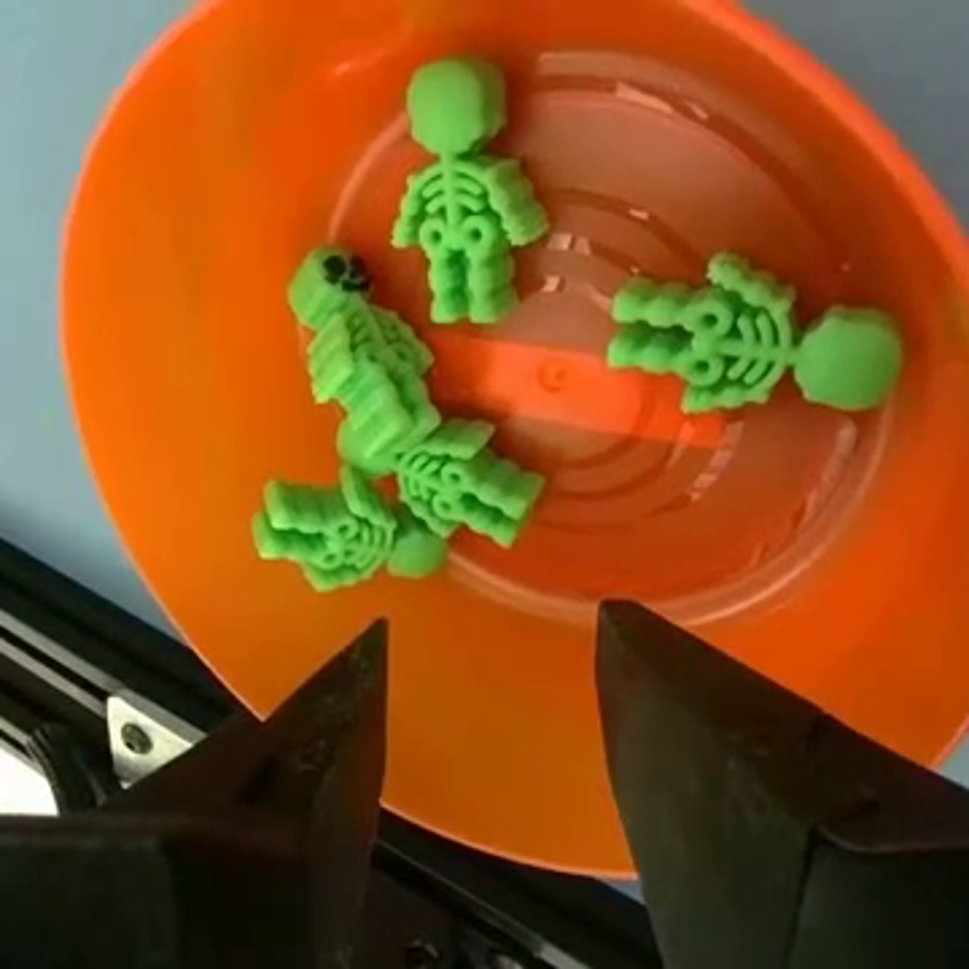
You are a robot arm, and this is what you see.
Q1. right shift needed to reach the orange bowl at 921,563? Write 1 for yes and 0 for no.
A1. 1

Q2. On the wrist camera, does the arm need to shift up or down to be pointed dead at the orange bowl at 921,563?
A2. Up

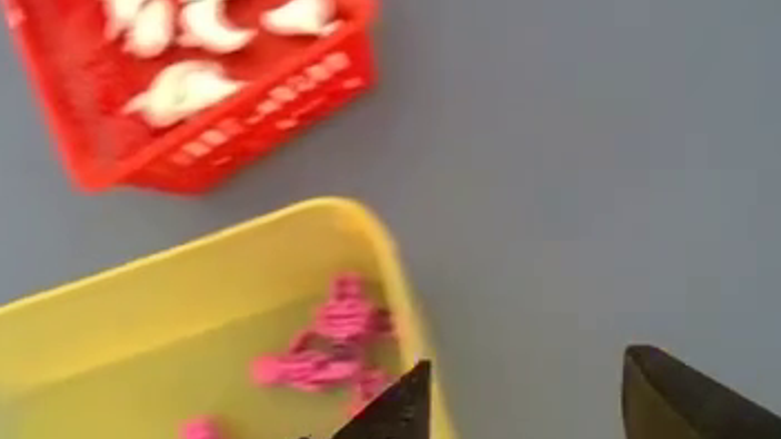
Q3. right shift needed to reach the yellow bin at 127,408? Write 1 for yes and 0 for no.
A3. 0

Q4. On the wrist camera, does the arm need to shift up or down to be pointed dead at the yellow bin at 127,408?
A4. Down

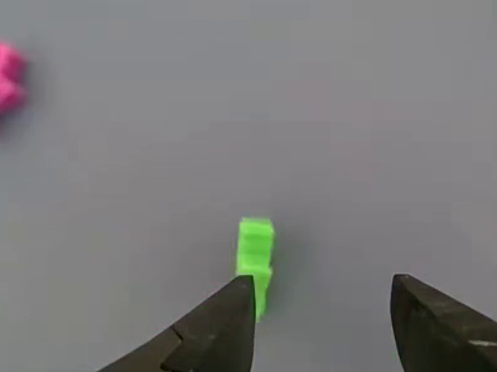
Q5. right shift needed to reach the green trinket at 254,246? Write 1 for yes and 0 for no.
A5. 0

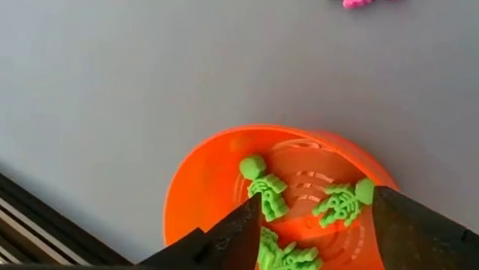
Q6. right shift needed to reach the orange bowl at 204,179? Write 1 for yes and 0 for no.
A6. 0

